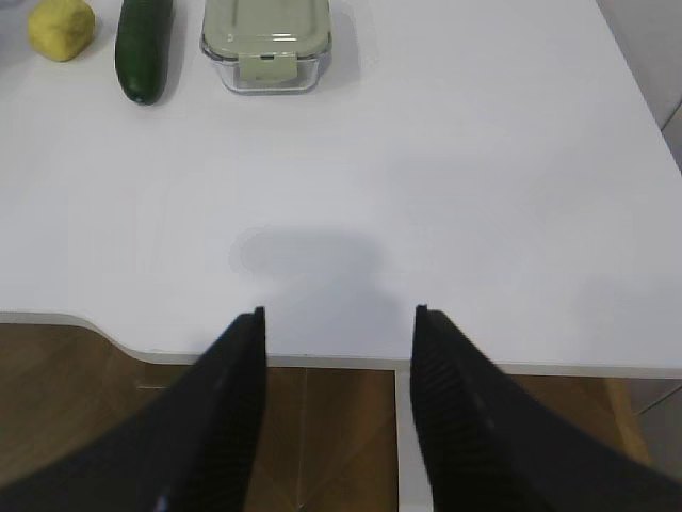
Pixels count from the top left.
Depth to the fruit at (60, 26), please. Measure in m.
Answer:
0.454 metres
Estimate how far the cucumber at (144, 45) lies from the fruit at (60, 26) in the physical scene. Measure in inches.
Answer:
3.1 inches
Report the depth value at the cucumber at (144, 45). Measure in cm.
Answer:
44.6 centimetres
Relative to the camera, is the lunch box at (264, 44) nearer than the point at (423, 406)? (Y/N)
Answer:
N
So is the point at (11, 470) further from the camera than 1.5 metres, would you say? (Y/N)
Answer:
N
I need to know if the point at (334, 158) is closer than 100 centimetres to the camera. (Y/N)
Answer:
Y
